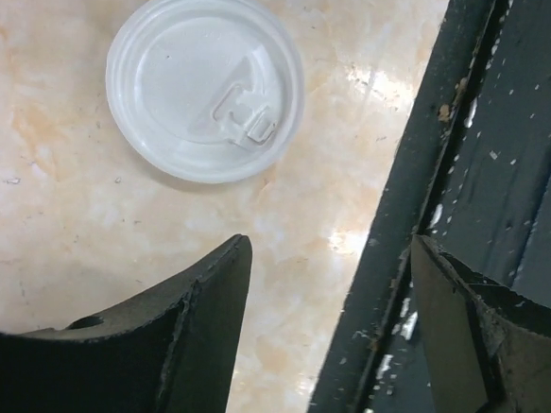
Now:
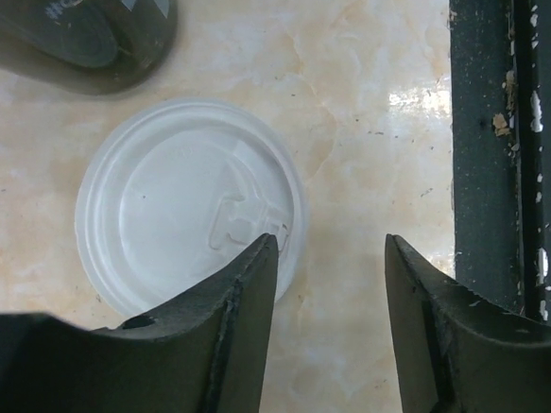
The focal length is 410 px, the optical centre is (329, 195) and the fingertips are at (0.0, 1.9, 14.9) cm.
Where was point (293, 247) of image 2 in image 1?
[276, 141]
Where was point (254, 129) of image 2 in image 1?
[280, 41]
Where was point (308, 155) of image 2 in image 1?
[309, 78]
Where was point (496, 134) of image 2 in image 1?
[439, 119]
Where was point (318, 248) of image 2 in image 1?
[291, 150]
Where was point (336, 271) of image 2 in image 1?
[298, 171]
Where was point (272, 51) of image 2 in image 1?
out of view
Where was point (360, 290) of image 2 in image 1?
[311, 189]
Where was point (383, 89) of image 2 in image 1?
[379, 52]
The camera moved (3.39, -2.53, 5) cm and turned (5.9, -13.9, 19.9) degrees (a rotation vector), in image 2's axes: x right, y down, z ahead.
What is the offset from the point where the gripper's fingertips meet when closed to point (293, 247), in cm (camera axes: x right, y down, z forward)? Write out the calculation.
Same point in image 1: (276, 141)
Lens distortion: small
Corrected for the turn = (276, 141) rotated by (-5.9, 13.9, -19.9) degrees = (366, 187)
Shift in x = 366 - 293 = 73 px
Pixels from centre = 366 - 329 = 37 px
Depth = (focal length * move right - pixels from centre * move ahead) / shift = (410 * 3.39 - 37 * 5) / 73 = (1389.9 - 185) / 73 = 1204.9 / 73 = 16.5 cm
Right of the camera = (x - centre x) * depth / focal length = (293 - 329) * 16.5 / 410 = -1.4 cm
Down from the camera = (y - centre y) * depth / focal length = (247 - 195) * 16.5 / 410 = 2.1 cm
Offset = (right, down, depth) - fingertips = (-1.4, 2.1, 16.5) - (0.0, 1.9, 14.9) = (-1.4, 0.2, 1.6) cm
Would closing now pinch that exact spot? maybe
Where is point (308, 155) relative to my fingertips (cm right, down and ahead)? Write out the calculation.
Same point in image 1: (309, 78)
Lens distortion: small
Corrected for the turn = (309, 78) rotated by (-5.9, 13.9, -19.9) degrees = (376, 118)
Shift in x = 376 - 308 = 68 px
Pixels from centre = 376 - 329 = 47 px
Depth = (focal length * move right - pixels from centre * move ahead) / shift = (410 * 3.39 - 47 * 5) / 68 = (1389.9 - 235) / 68 = 1154.9 / 68 = 17.0 cm
Right of the camera = (x - centre x) * depth / focal length = (308 - 329) * 17.0 / 410 = -0.9 cm
Down from the camera = (y - centre y) * depth / focal length = (155 - 195) * 17.0 / 410 = -1.7 cm
Offset = (right, down, depth) - fingertips = (-0.9, -1.7, 17.0) - (0.0, 1.9, 14.9) = (-0.9, -3.6, 2.1) cm
Would closing now pinch that exact spot? no
